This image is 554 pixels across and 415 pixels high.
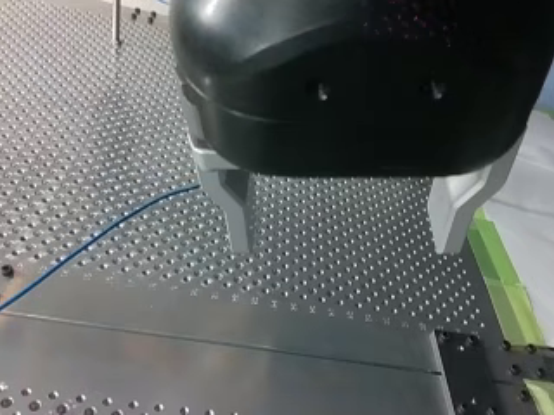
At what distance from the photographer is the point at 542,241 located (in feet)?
2.366

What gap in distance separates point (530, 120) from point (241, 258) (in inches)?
29.93

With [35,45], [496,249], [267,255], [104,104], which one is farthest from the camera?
[35,45]

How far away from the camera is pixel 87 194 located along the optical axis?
59.8cm

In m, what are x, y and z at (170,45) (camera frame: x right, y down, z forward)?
(-0.182, -0.278, 0.927)

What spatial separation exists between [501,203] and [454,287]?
238mm

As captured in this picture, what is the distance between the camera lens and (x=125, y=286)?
509 mm

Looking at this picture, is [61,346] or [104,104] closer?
[61,346]

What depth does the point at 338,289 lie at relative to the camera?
22.24 inches

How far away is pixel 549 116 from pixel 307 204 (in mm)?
695

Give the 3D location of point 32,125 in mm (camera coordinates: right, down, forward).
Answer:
(-302, -101, 673)

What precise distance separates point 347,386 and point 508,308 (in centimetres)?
24.2

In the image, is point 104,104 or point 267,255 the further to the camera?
point 104,104

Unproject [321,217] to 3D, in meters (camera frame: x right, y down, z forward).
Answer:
(0.055, 0.012, 0.654)

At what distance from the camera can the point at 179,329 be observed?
48.3 centimetres

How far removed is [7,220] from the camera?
54.4 cm

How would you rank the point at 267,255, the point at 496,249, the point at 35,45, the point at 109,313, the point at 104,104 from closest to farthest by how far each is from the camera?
the point at 109,313 < the point at 267,255 < the point at 496,249 < the point at 104,104 < the point at 35,45

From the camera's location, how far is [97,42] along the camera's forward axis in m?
0.882

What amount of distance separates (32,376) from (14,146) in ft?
1.042

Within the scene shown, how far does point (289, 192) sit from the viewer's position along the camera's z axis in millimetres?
678

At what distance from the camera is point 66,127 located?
68.6 cm

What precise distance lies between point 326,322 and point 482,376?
0.162 metres

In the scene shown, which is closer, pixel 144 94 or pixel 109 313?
pixel 109 313
